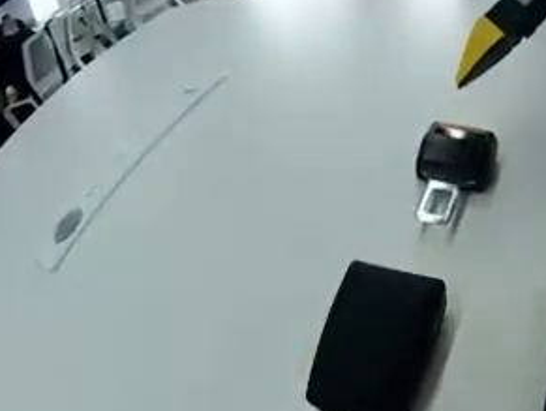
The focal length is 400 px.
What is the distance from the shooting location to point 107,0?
8.292ft

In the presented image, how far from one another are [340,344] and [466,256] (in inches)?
3.78

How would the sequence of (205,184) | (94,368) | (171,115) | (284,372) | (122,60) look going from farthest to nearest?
1. (122,60)
2. (171,115)
3. (205,184)
4. (94,368)
5. (284,372)

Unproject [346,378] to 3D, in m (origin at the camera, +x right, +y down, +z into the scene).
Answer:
(0.028, 0.072, 0.153)

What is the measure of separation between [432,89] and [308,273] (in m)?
0.216

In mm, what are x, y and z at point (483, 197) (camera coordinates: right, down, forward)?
(132, -7, 228)

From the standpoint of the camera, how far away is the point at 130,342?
23.3cm

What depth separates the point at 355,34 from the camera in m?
0.462

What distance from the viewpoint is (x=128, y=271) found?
27.9 centimetres

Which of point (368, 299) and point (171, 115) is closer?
point (368, 299)

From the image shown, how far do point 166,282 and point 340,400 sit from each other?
0.151 m

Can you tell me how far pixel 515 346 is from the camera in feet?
0.517

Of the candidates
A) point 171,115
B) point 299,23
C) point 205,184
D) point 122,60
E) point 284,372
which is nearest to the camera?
point 284,372

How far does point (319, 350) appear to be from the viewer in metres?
0.164

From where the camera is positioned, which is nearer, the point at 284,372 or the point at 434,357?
the point at 434,357

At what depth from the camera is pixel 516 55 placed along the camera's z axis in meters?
0.348

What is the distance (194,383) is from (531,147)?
0.279m

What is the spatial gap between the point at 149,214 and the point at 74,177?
0.176 metres

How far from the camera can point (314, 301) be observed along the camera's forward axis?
215 millimetres

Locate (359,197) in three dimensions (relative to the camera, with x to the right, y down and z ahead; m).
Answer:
(0.057, -0.005, 0.259)

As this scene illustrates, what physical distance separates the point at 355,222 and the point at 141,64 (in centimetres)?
54.6

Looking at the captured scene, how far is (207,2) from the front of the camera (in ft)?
2.752

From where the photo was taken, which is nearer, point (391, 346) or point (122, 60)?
point (391, 346)
